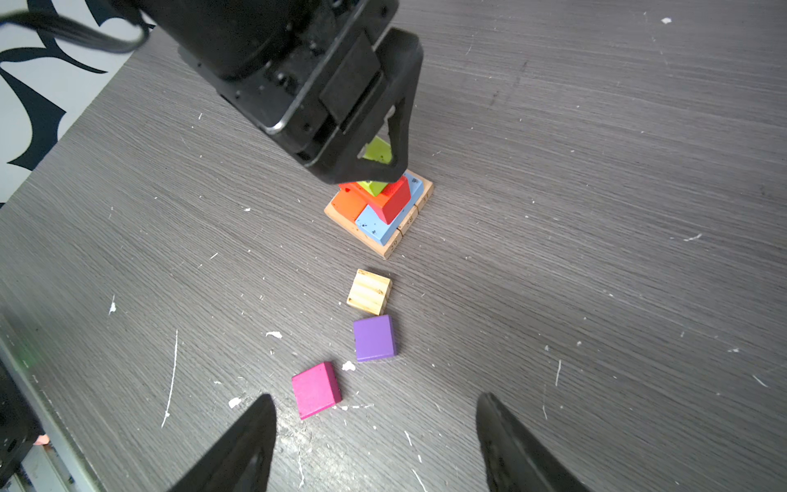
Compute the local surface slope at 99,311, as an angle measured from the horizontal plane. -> 0 degrees
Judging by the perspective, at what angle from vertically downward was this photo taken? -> 23 degrees
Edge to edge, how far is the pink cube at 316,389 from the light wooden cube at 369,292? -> 4 cm
